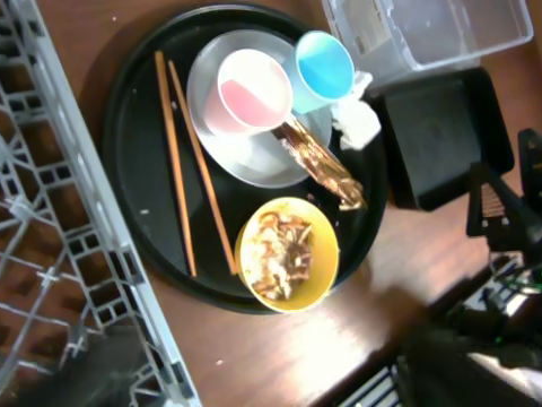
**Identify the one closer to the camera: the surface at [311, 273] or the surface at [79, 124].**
the surface at [79, 124]

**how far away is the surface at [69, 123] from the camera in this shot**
roughly 0.265 meters

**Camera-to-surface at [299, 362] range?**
roughly 0.436 meters

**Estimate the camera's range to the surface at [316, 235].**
roughly 0.426 meters

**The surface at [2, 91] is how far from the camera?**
roughly 0.319 meters

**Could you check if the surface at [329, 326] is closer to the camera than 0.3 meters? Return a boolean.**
false

